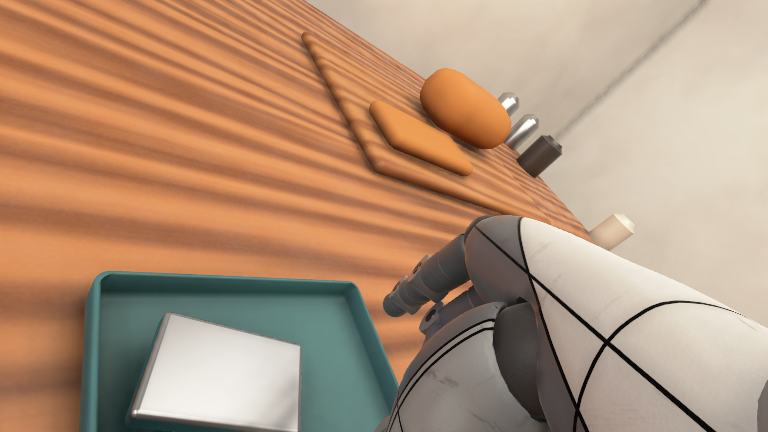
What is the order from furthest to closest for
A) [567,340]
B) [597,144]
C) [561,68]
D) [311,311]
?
[597,144]
[561,68]
[311,311]
[567,340]

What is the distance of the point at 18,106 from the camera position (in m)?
0.26

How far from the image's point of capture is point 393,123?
1.951 feet

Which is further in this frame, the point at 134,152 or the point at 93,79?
the point at 93,79

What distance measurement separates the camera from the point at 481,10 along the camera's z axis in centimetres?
144.6

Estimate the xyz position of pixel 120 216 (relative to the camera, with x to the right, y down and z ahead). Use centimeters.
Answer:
(-17.3, 0.0, 25.1)

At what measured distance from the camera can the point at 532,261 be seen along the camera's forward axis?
0.299 ft

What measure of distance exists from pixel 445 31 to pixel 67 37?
52.93 inches

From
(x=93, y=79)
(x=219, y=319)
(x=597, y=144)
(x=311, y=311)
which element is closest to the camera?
(x=219, y=319)

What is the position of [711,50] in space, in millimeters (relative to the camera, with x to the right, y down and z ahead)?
(1591, -804, 1858)

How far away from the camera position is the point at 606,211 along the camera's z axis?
207.2 cm

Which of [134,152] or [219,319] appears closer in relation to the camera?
[219,319]

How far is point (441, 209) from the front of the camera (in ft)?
2.02

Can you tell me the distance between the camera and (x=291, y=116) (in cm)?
50.5

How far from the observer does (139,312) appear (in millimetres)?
215

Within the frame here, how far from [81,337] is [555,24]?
1.92 metres

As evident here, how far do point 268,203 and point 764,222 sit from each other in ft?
7.09

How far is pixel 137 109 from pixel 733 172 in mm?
2282

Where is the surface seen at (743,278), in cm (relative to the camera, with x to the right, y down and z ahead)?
(155.7, 27.1, 165.7)

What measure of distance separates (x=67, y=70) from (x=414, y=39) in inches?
50.99

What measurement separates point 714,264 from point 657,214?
0.32 m

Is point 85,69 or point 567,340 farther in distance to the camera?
point 85,69

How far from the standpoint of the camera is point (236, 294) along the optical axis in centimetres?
26.0
